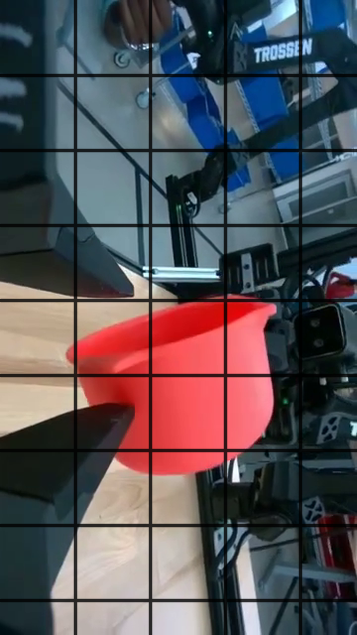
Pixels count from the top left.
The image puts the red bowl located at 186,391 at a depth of 4.4 inches.
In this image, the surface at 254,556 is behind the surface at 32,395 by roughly 85.5 inches.
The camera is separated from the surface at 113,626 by 12.3 inches.
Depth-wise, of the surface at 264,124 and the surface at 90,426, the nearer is the surface at 90,426.
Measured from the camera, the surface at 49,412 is 12.2 inches away.
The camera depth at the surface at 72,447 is 3.0 inches.
